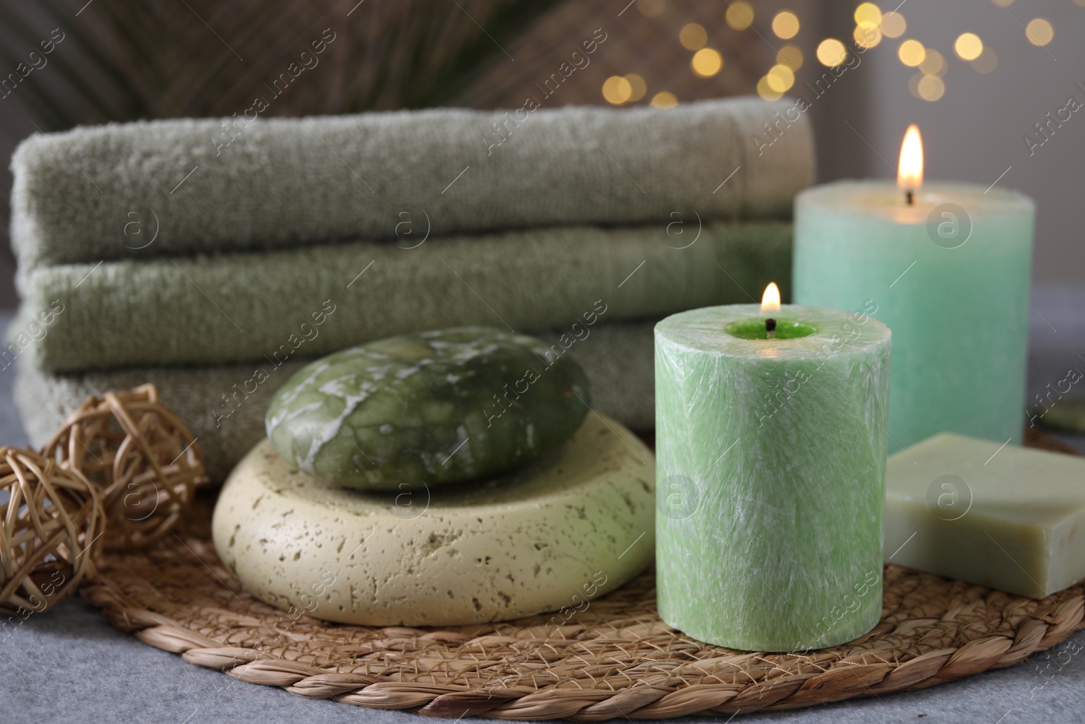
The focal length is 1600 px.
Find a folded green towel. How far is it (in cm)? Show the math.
Position in the image: (396, 174)
Opposite edges: (16, 195), (808, 152)
Size in pixels = √((808 - 16)² + (195 - 152)²) = 793 px
Real size ≈ 27.3 cm
Depth = focal length · real size / size in pixels = 1600 · 27.3 / 793 = 55.1 cm
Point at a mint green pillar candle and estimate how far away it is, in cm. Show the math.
Position in the image: (770, 474)
Opposite edges: (770, 315), (770, 651)
Size in pixels = 651 - 315 = 336 px
Real size ≈ 9.1 cm
Depth = focal length · real size / size in pixels = 1600 · 9.1 / 336 = 43.3 cm
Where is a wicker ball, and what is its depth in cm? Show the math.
Position in the image: (133, 463)
Opposite edges: (93, 397), (169, 528)
Size in pixels = √((169 - 93)² + (528 - 397)²) = 151 px
Real size ≈ 4.8 cm
Depth = focal length · real size / size in pixels = 1600 · 4.8 / 151 = 50.9 cm
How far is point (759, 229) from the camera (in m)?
0.593
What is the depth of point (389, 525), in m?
0.457
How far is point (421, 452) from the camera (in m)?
0.466
